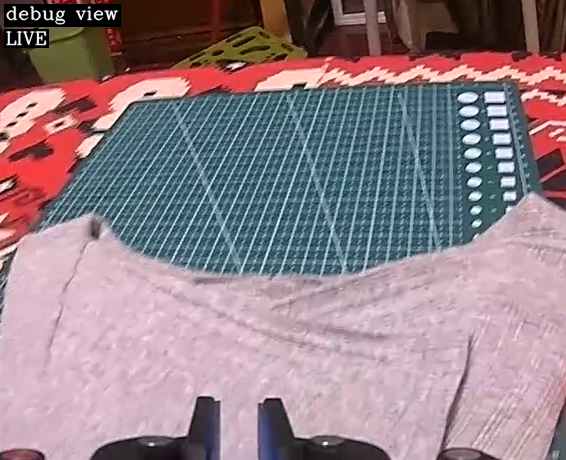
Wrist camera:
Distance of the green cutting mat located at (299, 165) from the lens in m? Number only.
0.365

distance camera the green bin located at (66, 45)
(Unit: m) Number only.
1.690

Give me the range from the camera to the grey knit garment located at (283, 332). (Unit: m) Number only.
0.235

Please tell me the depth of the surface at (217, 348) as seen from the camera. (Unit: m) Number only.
0.236

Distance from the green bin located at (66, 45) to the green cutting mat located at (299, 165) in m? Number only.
1.557

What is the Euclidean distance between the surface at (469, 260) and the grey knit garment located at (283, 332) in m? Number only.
0.082

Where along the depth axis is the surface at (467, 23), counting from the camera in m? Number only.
1.561

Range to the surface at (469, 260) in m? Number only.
0.246

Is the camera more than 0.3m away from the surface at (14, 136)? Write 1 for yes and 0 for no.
1

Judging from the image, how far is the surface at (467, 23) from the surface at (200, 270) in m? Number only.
1.505

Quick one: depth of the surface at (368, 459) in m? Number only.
0.090

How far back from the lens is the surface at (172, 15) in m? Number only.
1.774

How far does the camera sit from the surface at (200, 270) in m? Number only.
0.281

